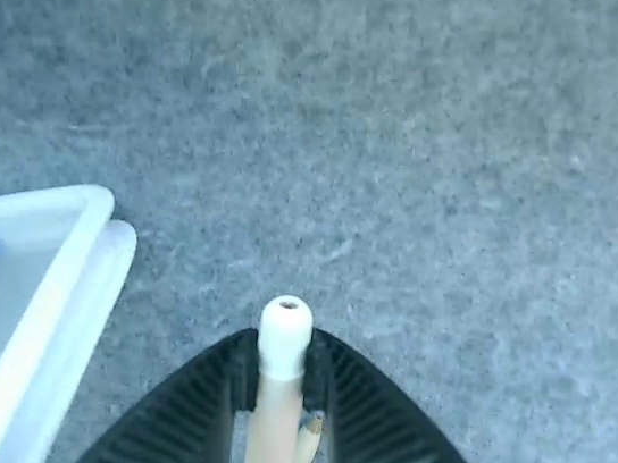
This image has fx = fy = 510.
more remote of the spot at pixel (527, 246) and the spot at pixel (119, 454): The spot at pixel (527, 246)
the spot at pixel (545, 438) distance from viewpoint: 19.6 cm
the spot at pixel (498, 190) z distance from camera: 17.9 cm
